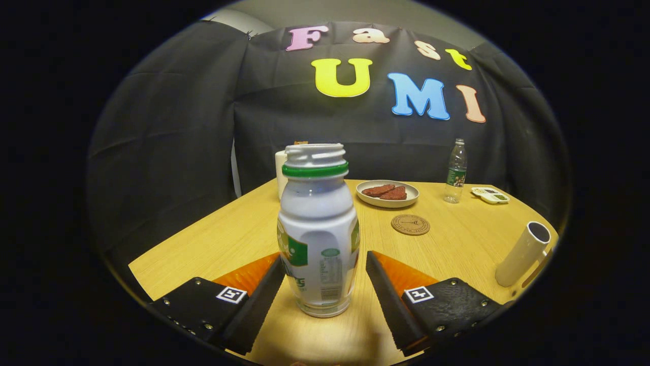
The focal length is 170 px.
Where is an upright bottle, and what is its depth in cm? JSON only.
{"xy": [317, 239], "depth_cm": 9.3}
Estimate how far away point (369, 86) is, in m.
0.614
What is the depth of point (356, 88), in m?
0.623
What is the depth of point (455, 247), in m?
0.225
